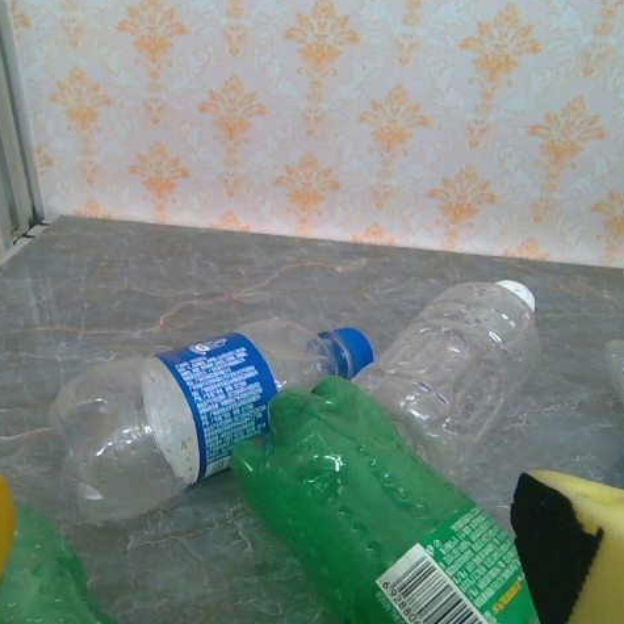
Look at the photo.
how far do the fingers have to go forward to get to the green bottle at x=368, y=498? 5.0 cm
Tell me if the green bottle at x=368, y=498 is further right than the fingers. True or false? true
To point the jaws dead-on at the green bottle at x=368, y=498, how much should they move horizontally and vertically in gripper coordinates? right by 3.5 cm and down by 5.1 cm
